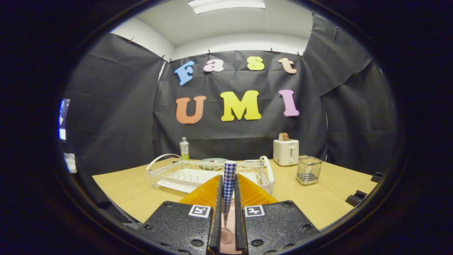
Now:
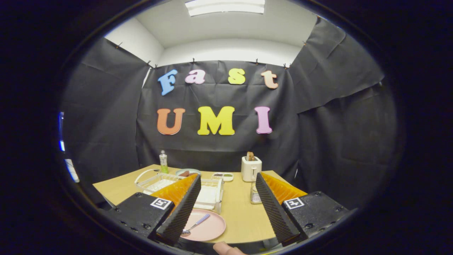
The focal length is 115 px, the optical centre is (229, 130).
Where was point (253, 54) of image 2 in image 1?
[266, 45]
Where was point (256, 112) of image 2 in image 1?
[280, 95]
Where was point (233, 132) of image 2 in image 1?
[259, 116]
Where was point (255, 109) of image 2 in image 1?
[279, 92]
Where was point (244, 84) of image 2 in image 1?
[263, 70]
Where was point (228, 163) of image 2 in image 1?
[257, 150]
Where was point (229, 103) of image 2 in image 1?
[252, 88]
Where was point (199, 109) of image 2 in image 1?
[222, 94]
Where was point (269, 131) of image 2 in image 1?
[297, 113]
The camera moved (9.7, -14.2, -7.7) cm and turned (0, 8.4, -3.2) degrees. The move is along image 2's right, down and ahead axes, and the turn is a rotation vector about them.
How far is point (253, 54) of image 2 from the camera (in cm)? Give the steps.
Same point in image 1: (266, 45)
Lens distortion: too large to triangulate
Depth by eye: about 123.1 cm
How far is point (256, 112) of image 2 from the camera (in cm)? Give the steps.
Same point in image 1: (280, 95)
Lens distortion: too large to triangulate
Depth by eye: about 108.2 cm
